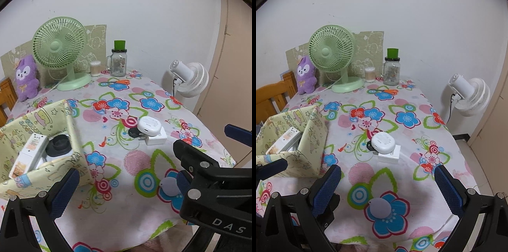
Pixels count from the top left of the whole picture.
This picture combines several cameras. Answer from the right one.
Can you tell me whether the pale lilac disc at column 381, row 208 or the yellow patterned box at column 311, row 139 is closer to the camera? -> pale lilac disc
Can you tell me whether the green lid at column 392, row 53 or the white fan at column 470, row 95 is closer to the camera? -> green lid
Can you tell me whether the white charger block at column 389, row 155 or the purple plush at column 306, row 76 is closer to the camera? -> white charger block
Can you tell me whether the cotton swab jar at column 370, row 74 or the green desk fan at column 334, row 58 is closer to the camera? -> green desk fan
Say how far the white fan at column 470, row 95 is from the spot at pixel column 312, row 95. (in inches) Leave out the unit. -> 34.6
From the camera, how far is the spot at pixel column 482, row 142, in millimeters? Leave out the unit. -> 935
